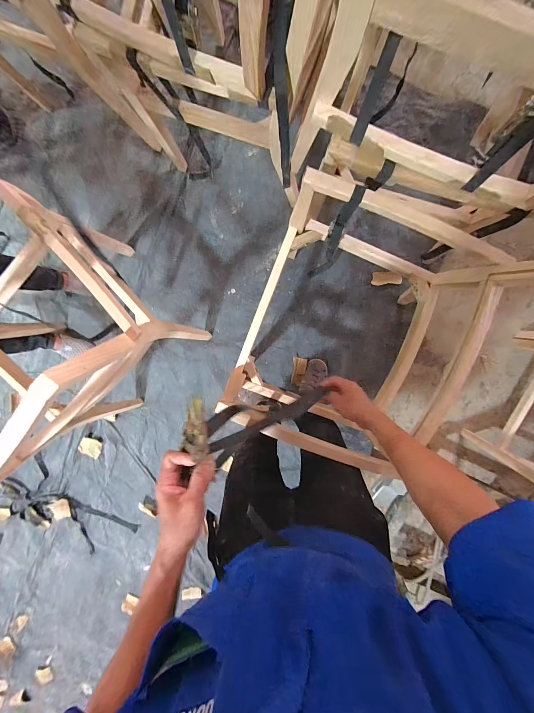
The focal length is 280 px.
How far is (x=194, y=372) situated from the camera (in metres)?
1.296

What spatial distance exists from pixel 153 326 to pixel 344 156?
25.66 inches

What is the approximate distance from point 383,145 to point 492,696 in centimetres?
70.4

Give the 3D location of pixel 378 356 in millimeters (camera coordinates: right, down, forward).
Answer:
(477, 1, 1217)

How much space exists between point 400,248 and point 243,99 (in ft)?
2.630

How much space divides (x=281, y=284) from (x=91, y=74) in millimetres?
870

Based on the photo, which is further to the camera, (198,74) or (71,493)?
(71,493)

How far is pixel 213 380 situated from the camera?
1.297 metres

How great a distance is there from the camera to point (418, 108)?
1.062m

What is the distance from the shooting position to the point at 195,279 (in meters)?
1.247

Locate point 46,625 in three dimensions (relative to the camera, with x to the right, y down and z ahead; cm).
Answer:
(-120.3, 146.3, 155.0)

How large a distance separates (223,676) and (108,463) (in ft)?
4.702

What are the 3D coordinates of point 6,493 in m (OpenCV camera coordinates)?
(-1.341, 0.704, 1.461)

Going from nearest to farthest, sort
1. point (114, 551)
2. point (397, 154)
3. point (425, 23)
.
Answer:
point (425, 23) → point (397, 154) → point (114, 551)

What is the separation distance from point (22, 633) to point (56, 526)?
696 mm

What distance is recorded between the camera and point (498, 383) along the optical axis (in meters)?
1.192

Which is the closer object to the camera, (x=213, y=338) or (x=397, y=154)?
(x=397, y=154)

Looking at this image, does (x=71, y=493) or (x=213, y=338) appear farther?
(x=71, y=493)

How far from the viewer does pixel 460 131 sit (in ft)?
3.464

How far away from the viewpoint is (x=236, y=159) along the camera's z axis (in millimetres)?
1149

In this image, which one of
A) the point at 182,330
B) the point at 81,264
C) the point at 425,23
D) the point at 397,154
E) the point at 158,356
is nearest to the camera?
the point at 425,23

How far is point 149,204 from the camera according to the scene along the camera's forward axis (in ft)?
3.999

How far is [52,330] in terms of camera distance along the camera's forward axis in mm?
1235
